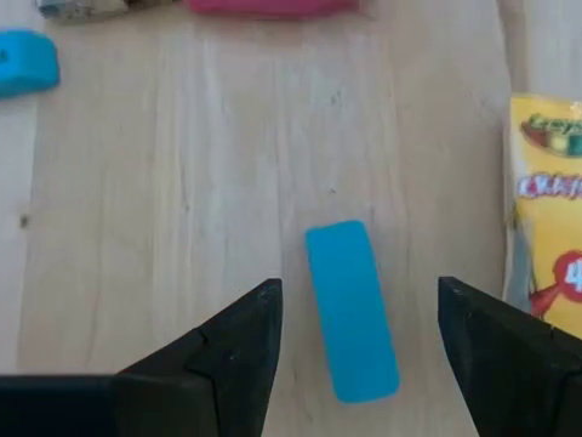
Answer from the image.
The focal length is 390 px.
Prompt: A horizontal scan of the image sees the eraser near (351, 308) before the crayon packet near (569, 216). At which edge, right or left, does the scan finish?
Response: Right.

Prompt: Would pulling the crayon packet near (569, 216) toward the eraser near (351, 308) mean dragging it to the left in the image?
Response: Yes.

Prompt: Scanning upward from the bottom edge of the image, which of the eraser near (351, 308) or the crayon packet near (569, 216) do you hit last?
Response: The crayon packet.

